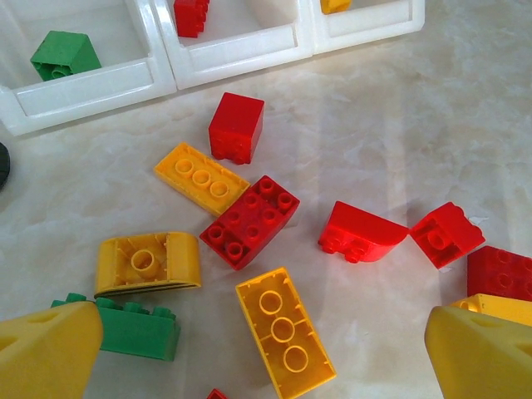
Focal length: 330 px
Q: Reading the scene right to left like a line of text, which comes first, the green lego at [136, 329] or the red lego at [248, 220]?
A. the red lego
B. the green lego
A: A.
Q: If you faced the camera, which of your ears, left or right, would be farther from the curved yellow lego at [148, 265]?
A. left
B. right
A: A.
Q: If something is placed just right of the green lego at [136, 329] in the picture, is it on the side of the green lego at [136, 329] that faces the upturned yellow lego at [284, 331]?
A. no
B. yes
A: B.
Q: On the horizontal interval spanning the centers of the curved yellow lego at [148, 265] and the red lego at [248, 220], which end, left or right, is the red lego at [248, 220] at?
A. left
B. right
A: B.
